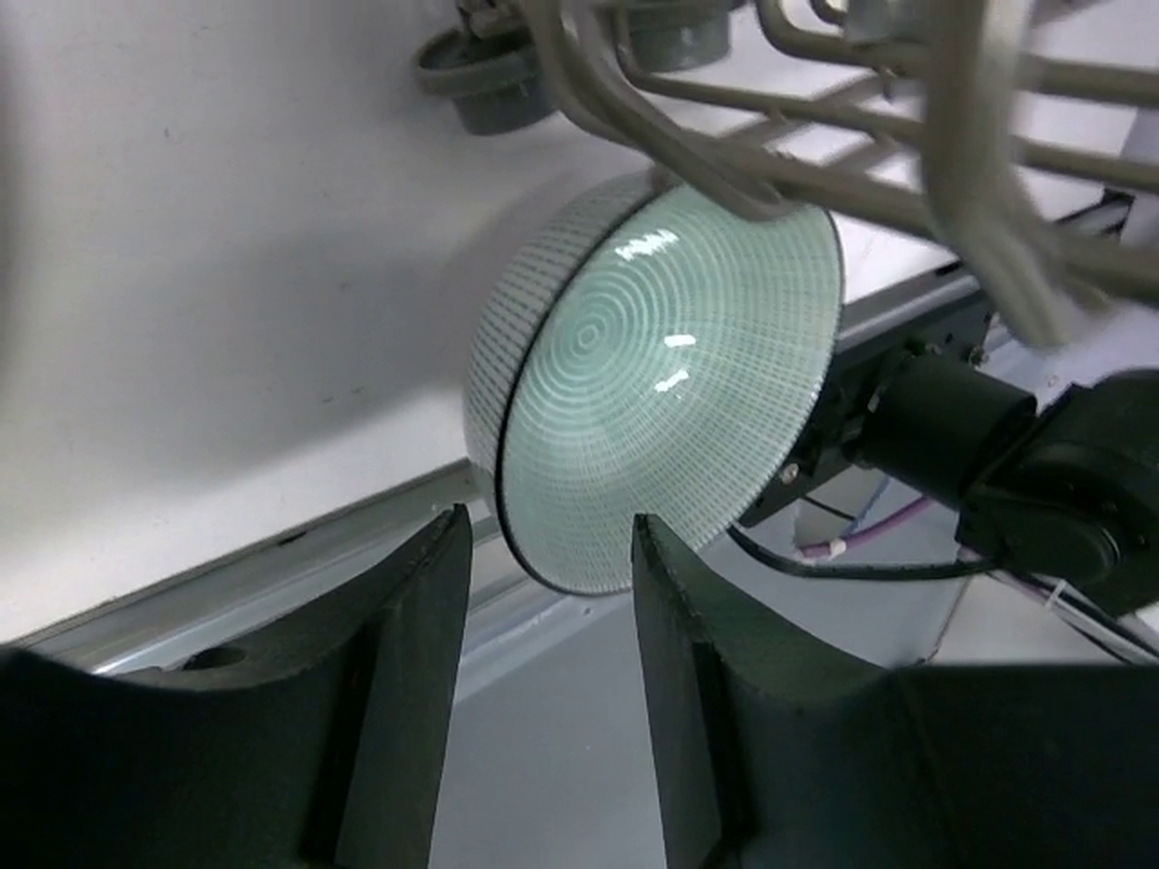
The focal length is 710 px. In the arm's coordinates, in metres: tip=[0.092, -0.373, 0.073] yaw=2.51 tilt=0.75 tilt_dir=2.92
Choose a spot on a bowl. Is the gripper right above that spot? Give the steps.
Bowl: at (661, 381)
Where the gripper would land: (405, 403)
Offset right in the picture ≈ 0.063 m
Offset up in the picture ≈ -0.001 m
Picture right, in the arm's axes = (cos(yaw), sin(yaw)) = (cos(2.51), sin(2.51)) = (-0.807, 0.590)
Picture up, in the arm's axes = (-sin(yaw), cos(yaw)) = (-0.590, -0.807)
Move = offset right × picture right + offset up × picture up = 0.063 × (-0.807, 0.590) + (-0.001) × (-0.590, -0.807) = (-0.050, 0.038) m
New position = tip + move = (0.092, -0.373) + (-0.050, 0.038) = (0.042, -0.335) m
Length of the move = √((-0.050)² + 0.038²) = 0.063 m
Lined up (within 0.02 m)? 0.063 ≥ 0.02, so no
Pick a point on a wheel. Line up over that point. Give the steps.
Wheel: at (480, 82)
Where the gripper would land: (405, 403)
Offset right in the picture ≈ 0.014 m
Offset up in the picture ≈ 0.079 m
Picture right, in the arm's axes = (cos(yaw), sin(yaw)) = (cos(2.51), sin(2.51)) = (-0.807, 0.590)
Picture up, in the arm's axes = (-sin(yaw), cos(yaw)) = (-0.590, -0.807)
Move = offset right × picture right + offset up × picture up = 0.014 × (-0.807, 0.590) + 0.079 × (-0.590, -0.807) = (-0.058, -0.055) m
New position = tip + move = (0.092, -0.373) + (-0.058, -0.055) = (0.034, -0.428) m
Length of the move = √((-0.058)² + (-0.055)²) = 0.080 m
Lined up to begin with (within 0.02 m)? 0.080 ≥ 0.02, so no
